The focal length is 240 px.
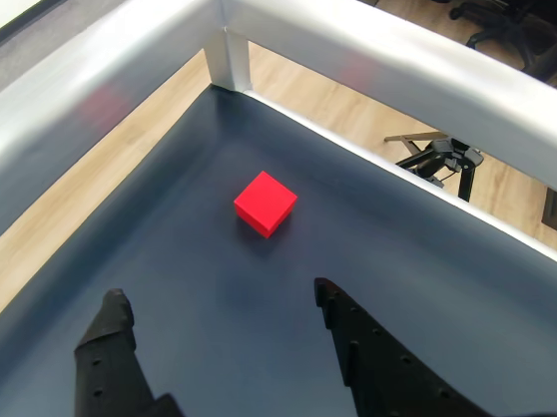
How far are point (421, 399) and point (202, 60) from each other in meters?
1.516

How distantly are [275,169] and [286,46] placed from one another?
3.24 inches

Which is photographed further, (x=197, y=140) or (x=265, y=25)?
(x=197, y=140)

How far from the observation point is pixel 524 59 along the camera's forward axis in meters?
1.305

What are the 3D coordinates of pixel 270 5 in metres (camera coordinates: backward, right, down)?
(-0.135, -0.005, -0.112)

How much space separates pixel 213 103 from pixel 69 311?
0.186 metres

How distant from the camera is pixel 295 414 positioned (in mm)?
144

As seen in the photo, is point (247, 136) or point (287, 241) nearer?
point (287, 241)

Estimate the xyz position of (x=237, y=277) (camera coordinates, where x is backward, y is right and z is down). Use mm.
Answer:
(-167, -29, 48)

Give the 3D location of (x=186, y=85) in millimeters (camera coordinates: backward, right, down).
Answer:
(-1202, -459, -609)

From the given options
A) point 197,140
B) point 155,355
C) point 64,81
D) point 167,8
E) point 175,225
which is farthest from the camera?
point 197,140

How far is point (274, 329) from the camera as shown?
158mm

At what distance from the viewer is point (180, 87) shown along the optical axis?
3.926 feet

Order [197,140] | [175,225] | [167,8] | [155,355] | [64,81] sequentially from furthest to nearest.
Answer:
[197,140] > [175,225] > [155,355] > [167,8] > [64,81]

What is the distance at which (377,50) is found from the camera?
0.414 feet

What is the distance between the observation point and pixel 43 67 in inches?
3.99

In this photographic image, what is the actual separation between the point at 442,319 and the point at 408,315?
23mm

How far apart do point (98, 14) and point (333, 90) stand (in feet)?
4.859

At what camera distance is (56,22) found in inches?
54.00

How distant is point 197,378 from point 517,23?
2115mm

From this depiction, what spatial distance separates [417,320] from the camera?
0.166m

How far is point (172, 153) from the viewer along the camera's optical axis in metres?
0.195

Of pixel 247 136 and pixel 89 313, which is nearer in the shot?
pixel 89 313
